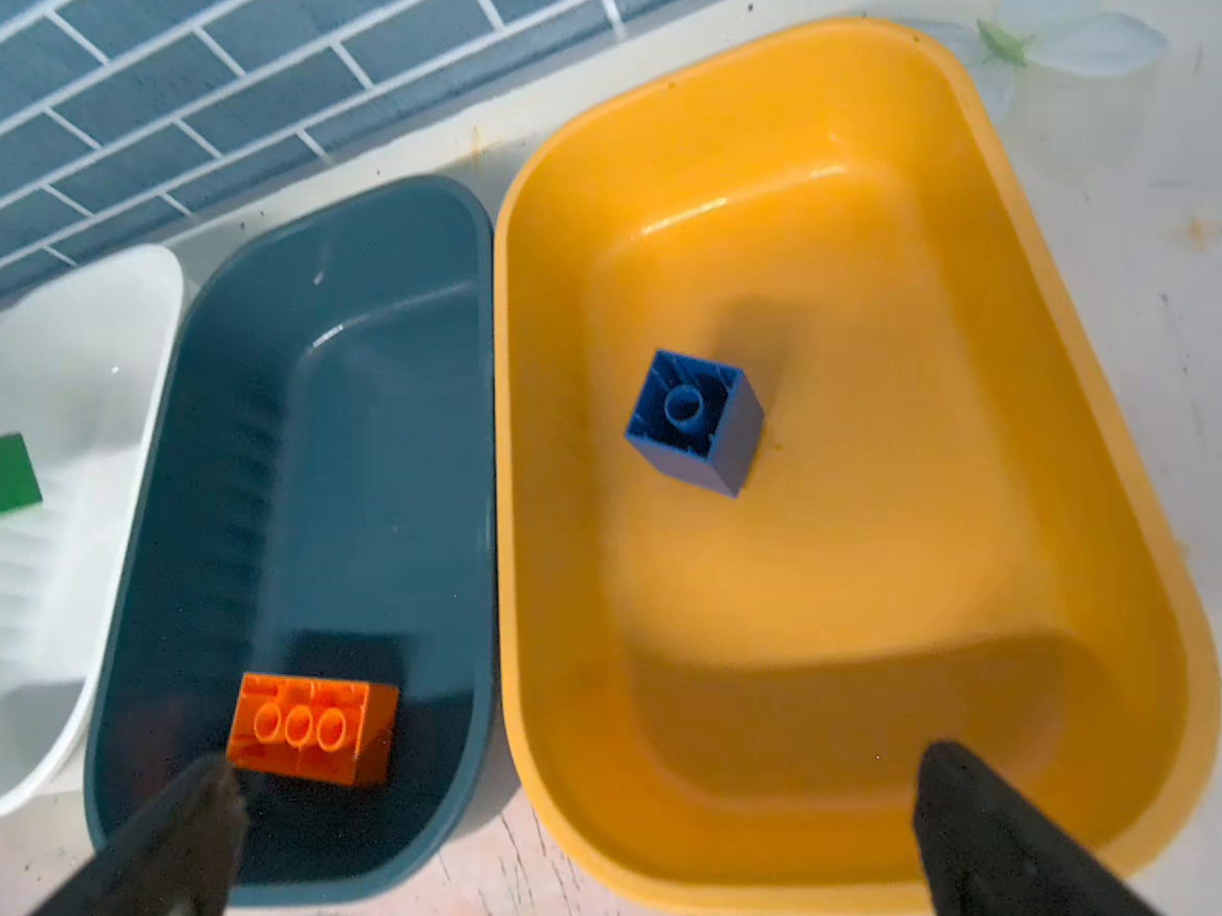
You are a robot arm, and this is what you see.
Input: Fingers open to 9 in. Is the yellow tub located at 779,217 narrow enough for them? (Y/N)
Output: Y
Input: For reaching the yellow tub located at 779,217, does the blue block located at 695,422 go up or down in the picture?
Output: up
